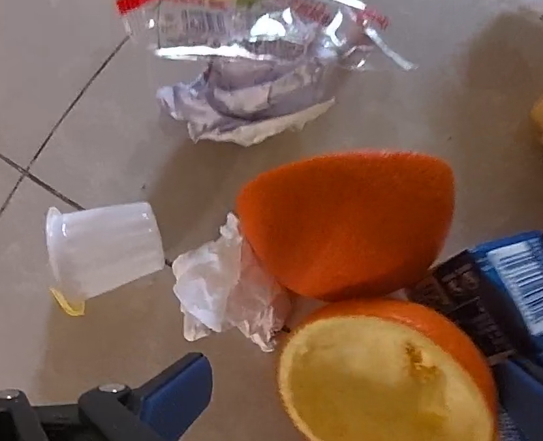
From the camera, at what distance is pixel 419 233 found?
0.488 ft

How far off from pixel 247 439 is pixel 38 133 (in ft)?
0.64

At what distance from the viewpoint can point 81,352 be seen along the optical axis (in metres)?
0.21

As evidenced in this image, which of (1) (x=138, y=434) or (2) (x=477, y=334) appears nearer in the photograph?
(1) (x=138, y=434)

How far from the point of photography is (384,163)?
14.0 centimetres

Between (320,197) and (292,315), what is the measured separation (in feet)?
0.19

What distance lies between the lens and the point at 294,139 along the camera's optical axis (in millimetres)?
233

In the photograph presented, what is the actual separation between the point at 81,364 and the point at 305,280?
0.389 ft

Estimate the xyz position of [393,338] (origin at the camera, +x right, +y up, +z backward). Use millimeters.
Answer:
(36, -36, -140)

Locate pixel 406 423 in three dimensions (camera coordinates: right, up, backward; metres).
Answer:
(0.042, -0.066, -0.146)

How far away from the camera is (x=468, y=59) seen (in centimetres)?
24.1

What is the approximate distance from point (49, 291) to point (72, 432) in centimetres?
14.5

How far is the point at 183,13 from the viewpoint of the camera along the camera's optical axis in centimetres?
18.1

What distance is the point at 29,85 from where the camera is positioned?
0.27m

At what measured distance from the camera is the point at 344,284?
0.500 feet

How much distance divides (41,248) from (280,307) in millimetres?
130

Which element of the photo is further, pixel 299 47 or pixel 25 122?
pixel 25 122

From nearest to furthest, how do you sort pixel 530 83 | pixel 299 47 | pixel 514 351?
pixel 514 351 → pixel 299 47 → pixel 530 83

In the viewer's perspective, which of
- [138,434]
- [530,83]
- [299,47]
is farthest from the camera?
[530,83]

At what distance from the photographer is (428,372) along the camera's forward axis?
0.453ft

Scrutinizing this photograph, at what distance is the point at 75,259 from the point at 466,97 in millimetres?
200

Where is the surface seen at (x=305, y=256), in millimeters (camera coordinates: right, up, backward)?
(10, -11, -153)

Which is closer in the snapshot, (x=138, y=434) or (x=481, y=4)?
(x=138, y=434)
